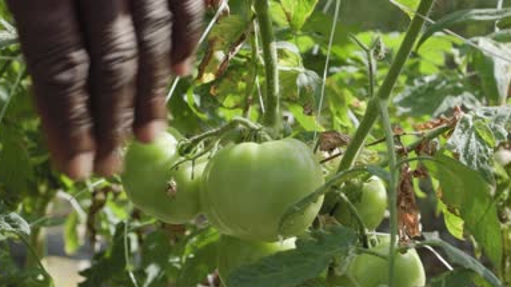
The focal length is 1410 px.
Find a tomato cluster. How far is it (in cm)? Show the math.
Position in the image: (262, 203)
Edge pixels: (126, 163), (416, 254)
Apparent size = √((416 - 126)² + (254 - 163)²) = 304 px
Actual size ≈ 19.8 cm
Depth = focal length · actual size / apparent size = 1410 · 19.8 / 304 = 91.8 cm
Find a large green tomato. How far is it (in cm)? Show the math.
Position in the image: (260, 188)
Edge pixels: (202, 203), (322, 174)
Apparent size = √((322 - 202)² + (203 - 174)²) = 123 px
Actual size ≈ 7.9 cm
Depth = focal length · actual size / apparent size = 1410 · 7.9 / 123 = 90.6 cm
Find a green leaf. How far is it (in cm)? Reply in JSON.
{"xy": [292, 263], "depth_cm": 85.3}
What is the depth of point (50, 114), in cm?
63.6
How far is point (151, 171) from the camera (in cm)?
97.4
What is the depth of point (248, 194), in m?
0.894
